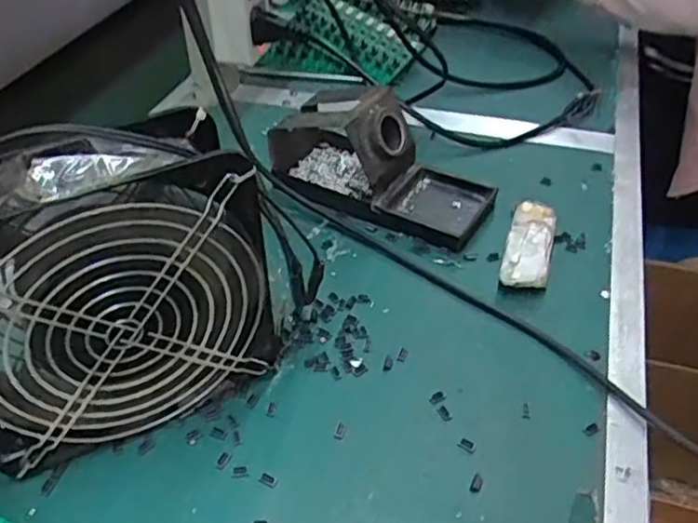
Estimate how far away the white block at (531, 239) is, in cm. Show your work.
Edges: (534, 201), (521, 288)
True span ≈ 5.9 cm
Span in pixels = sqrt((534 - 521)^2 + (288 - 201)^2) = 88 px
Focal length ≈ 670 px
Depth = focal length * true span / span in pixels = 670 * 5.9 / 88 = 44.9 cm
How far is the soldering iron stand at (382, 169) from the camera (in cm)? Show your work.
Edges: (306, 101), (463, 248)
True span ≈ 15.6 cm
Span in pixels = sqrt((463 - 306)^2 + (248 - 101)^2) = 215 px
Depth = focal length * true span / span in pixels = 670 * 15.6 / 215 = 48.6 cm
